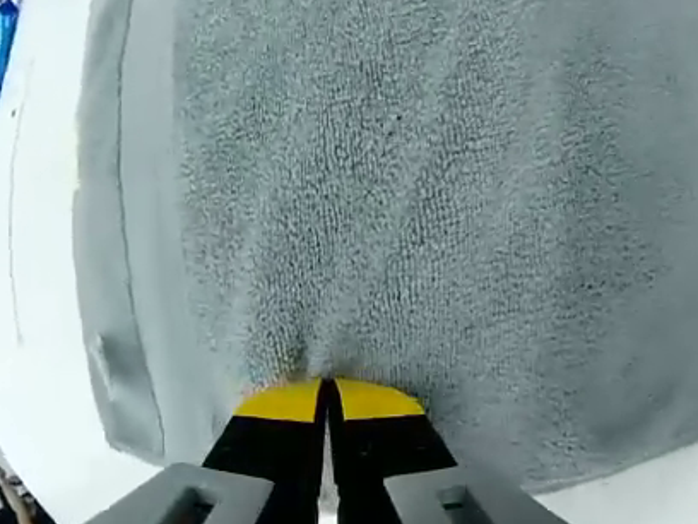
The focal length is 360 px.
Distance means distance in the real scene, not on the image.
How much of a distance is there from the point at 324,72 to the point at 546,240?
0.090 metres

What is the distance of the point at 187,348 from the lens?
0.145m

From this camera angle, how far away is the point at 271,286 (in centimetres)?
12.4

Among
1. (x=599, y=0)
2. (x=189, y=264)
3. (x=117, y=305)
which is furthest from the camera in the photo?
(x=117, y=305)

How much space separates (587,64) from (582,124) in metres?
0.022

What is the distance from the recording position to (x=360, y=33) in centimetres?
10.6

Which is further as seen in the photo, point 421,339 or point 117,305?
point 117,305

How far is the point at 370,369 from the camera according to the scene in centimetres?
11.6

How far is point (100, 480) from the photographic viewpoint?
0.221 metres

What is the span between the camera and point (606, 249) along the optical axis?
89mm

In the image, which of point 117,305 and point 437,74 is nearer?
point 437,74

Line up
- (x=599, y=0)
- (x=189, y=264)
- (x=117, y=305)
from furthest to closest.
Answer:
(x=117, y=305) → (x=189, y=264) → (x=599, y=0)

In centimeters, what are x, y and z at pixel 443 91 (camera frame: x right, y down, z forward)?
(2.9, -5.1, 9.9)

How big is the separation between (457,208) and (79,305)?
0.724 ft

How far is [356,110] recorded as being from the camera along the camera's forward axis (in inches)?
4.31

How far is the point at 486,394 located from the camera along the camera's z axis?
10.5 cm

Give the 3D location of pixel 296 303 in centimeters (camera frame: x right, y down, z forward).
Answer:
(-1.8, 1.4, 12.2)

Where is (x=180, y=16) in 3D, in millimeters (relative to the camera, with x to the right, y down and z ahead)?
(-82, -115, 130)

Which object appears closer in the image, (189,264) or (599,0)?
(599,0)

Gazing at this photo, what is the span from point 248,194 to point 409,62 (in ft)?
0.235

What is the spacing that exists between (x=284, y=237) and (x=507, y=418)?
0.097 meters

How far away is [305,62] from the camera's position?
0.113 m

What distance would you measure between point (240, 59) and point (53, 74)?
0.215 metres
